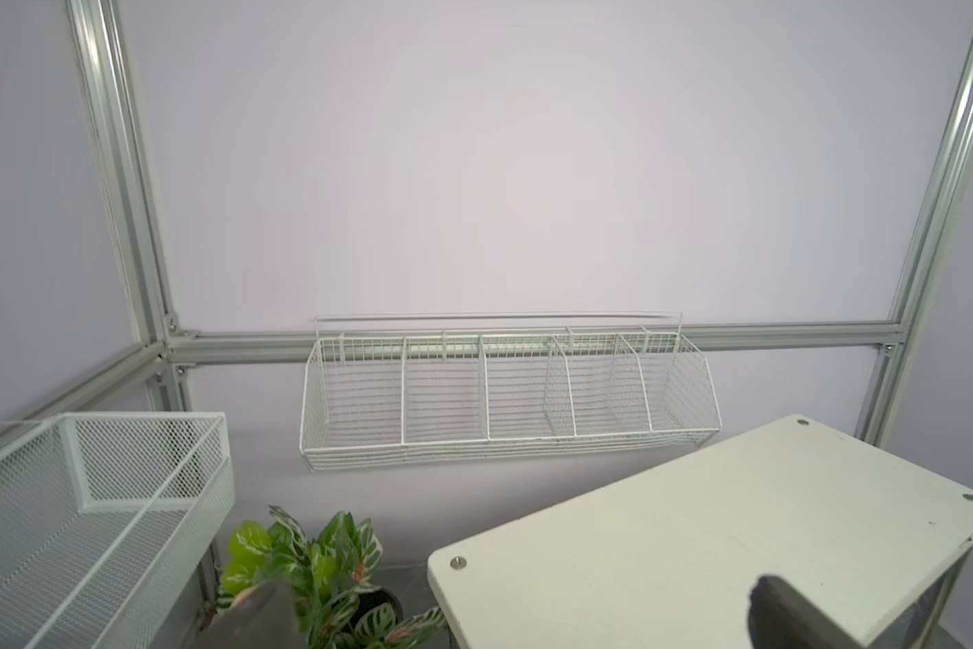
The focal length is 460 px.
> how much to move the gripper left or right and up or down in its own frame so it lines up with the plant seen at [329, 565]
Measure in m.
Left 0.163 m, down 0.266 m
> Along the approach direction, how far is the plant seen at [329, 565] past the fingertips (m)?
0.224 m
